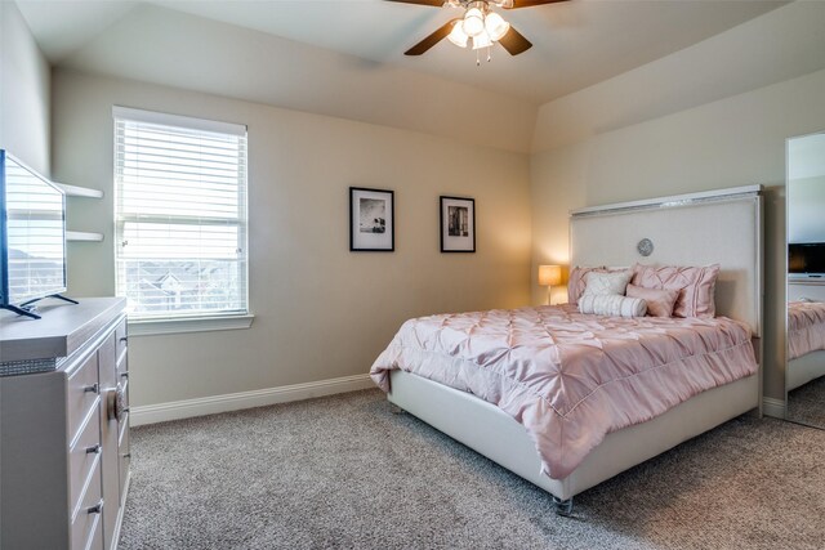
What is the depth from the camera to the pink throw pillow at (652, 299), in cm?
316.6
